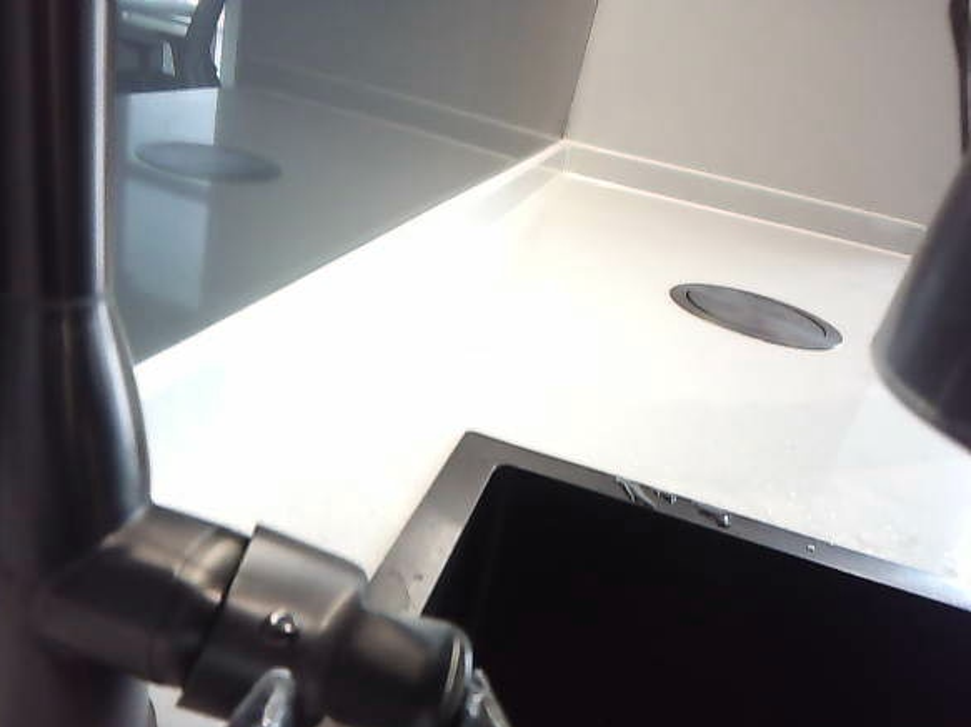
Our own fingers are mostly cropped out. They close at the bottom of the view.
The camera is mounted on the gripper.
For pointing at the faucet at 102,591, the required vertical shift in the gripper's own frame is down.
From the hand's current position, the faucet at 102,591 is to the left.
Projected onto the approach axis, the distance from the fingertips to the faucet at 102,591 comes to 5.9cm.
